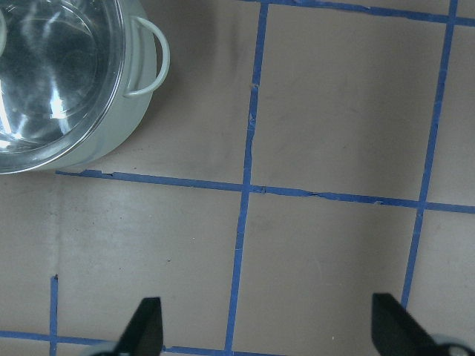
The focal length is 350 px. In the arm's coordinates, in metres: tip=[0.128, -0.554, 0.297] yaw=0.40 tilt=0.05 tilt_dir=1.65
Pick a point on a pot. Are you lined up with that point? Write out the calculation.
Pot: pixel (79, 79)
Spot straight below the gripper: (245, 206)
Gap right in the picture: about -0.187 m
Gap up in the picture: about 0.157 m
Picture right, in the arm's axes = (cos(yaw), sin(yaw)) = (cos(0.40), sin(0.40)) = (0.921, 0.389)
Picture up, in the arm's axes = (-sin(yaw), cos(yaw)) = (-0.389, 0.921)
Move = gap right * picture right + gap up * picture up = -0.187 * (0.921, 0.389) + 0.157 * (-0.389, 0.921) = (-0.233, 0.072) m
Target = tip + move = (0.128, -0.554) + (-0.233, 0.072) = (-0.105, -0.482) m
Distance to move = sqrt((-0.233)^2 + 0.072^2) = 0.244 m
Lined up (within 0.02 m)? 0.244 >= 0.02, so no
